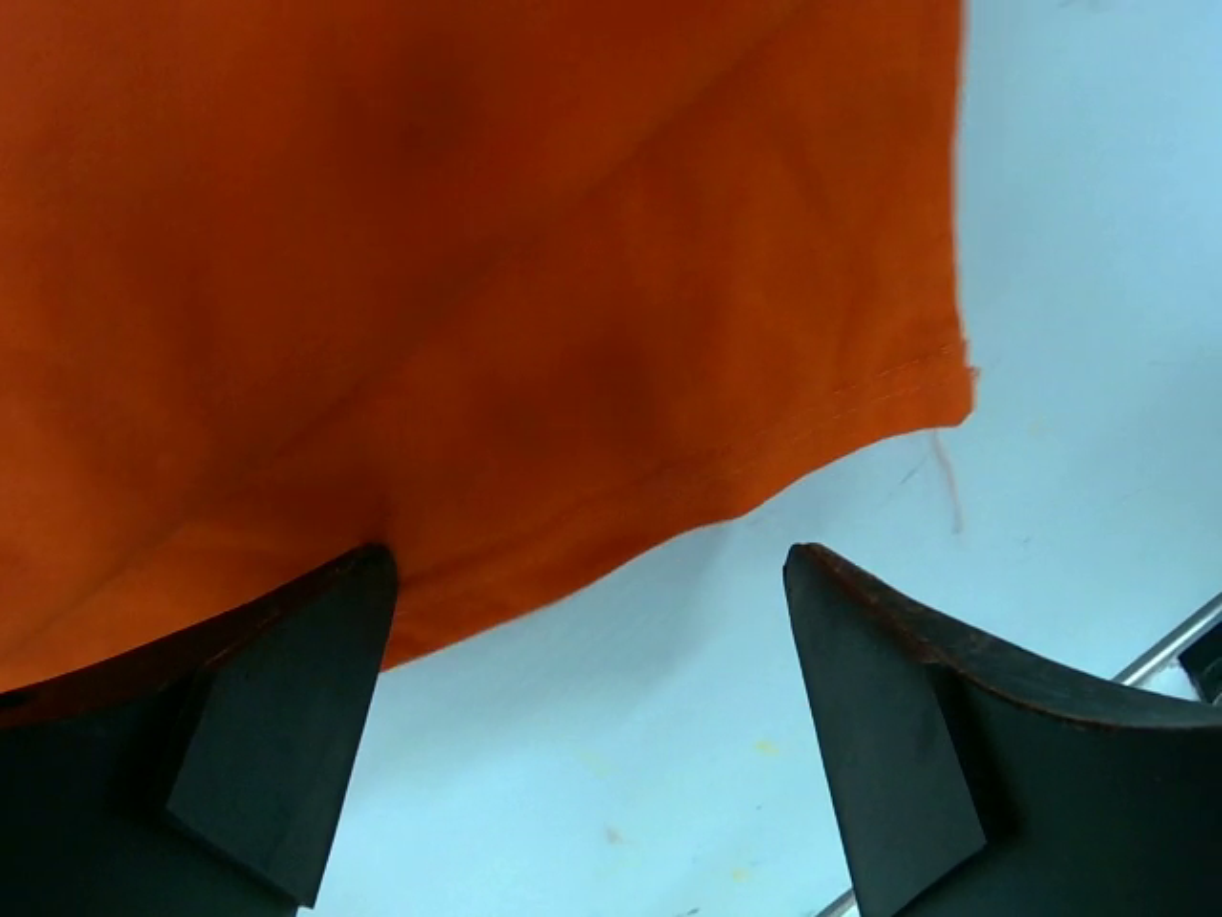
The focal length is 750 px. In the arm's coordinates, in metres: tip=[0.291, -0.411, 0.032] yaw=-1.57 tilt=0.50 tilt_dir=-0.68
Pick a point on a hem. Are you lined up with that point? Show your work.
Hem: at (659, 509)
Spot straight below the gripper: (578, 534)
Gap right in the image ≈ 0.018 m
Gap up in the image ≈ 0.001 m
Image right, in the arm's axes = (cos(yaw), sin(yaw)) = (cos(-1.57), sin(-1.57)) = (0.001, -1.000)
Image up, in the arm's axes = (-sin(yaw), cos(yaw)) = (1.000, 0.001)
Move = gap right × image right + gap up × image up = 0.018 × (0.001, -1.000) + 0.001 × (1.000, 0.001) = (0.001, -0.018) m
Goal = tip + move = (0.291, -0.411) + (0.001, -0.018) = (0.292, -0.429) m
Distance to move = √(0.001² + (-0.018)²) = 0.018 m
Lined up (within 0.02 m)? 0.018 < 0.02, so yes
